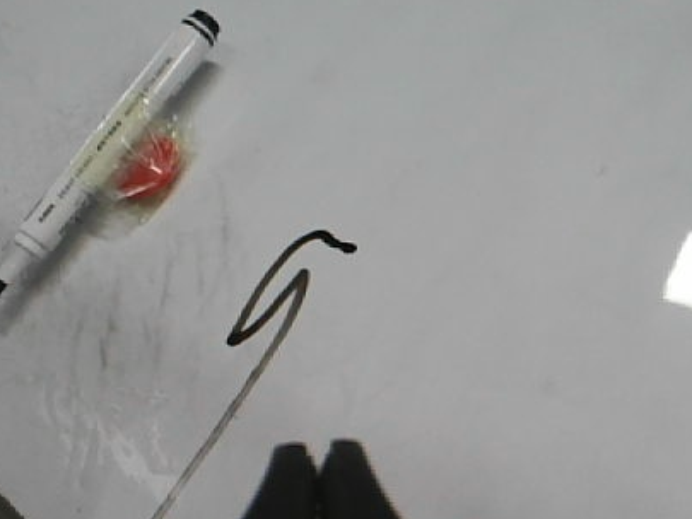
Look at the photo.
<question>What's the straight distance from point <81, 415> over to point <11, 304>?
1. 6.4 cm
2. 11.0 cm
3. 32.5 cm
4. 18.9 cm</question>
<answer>1</answer>
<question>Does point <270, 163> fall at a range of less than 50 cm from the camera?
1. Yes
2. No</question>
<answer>1</answer>
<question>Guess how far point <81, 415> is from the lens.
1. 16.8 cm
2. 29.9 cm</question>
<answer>2</answer>
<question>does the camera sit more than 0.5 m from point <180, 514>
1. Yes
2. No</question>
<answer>2</answer>
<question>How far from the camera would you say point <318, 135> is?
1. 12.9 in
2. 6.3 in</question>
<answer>1</answer>
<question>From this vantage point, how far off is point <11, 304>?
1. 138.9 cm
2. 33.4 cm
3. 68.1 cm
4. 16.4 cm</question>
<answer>2</answer>
